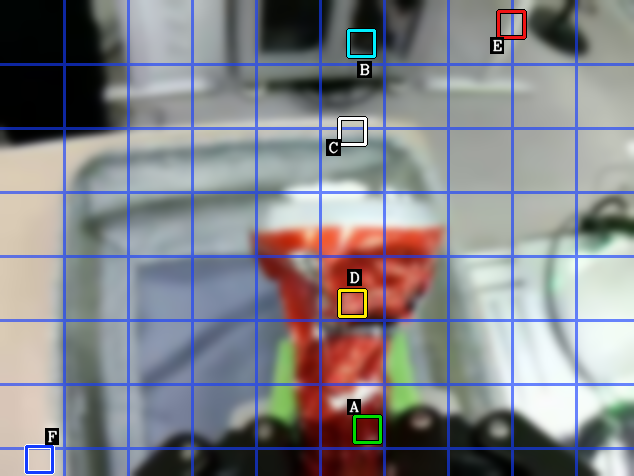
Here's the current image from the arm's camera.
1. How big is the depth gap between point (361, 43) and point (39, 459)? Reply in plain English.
Close to 1.254 m.
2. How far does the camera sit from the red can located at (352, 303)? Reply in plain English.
0.103 m from the camera.
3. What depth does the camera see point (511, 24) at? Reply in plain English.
Estimated at 1.455 m.
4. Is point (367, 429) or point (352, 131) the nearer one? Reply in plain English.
Looks like point (367, 429).
